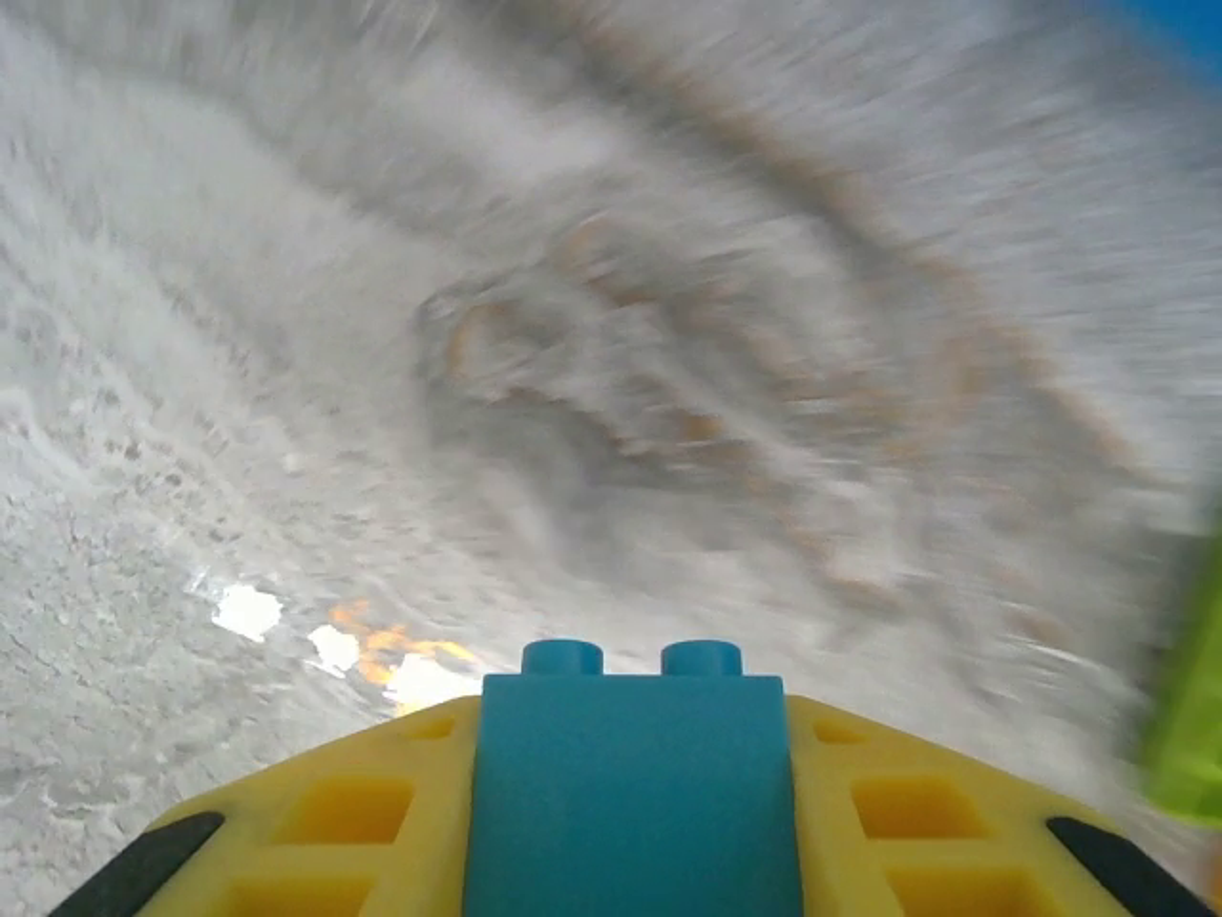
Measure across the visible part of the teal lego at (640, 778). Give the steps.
Real span ~ 3.0 cm
Edge pixels: (476, 778), (791, 778)
Apparent span = 791 - 476 = 315 px
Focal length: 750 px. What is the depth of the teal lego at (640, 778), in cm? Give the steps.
Depth = focal length * real span / apparent span = 750 * 3.0 / 315 = 7.1 cm
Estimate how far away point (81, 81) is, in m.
0.120
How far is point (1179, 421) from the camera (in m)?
0.143
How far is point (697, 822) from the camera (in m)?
0.070
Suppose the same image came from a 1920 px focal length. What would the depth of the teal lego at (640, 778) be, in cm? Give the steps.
Depth = focal length * real span / apparent span = 1920 * 3.0 / 315 = 18.3 cm
